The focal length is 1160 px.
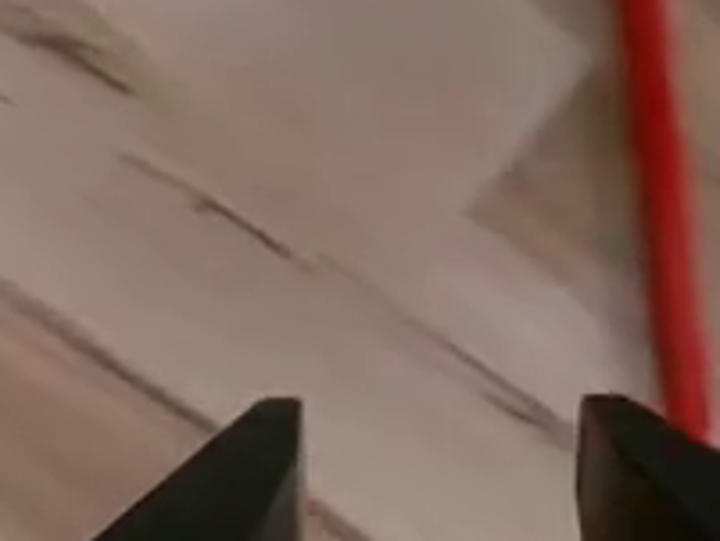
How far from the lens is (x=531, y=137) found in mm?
184

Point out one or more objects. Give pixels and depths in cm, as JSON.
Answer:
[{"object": "red pencil", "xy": [628, 30], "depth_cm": 17.8}]

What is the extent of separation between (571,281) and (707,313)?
0.074ft

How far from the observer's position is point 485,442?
197 mm

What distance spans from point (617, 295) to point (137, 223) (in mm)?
80

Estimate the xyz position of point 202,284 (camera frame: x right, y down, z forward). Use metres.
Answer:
(-0.026, 0.002, 0.194)

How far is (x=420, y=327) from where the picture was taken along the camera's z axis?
193 millimetres

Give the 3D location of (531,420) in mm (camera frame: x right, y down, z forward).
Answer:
(29, 25, 196)

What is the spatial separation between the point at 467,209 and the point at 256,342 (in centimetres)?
4.2

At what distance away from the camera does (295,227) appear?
19.0 centimetres

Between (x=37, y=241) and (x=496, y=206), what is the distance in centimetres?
7.7

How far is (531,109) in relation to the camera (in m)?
0.18

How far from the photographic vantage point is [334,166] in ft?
0.61

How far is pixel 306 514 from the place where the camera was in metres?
0.20

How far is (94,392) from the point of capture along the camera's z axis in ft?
0.66
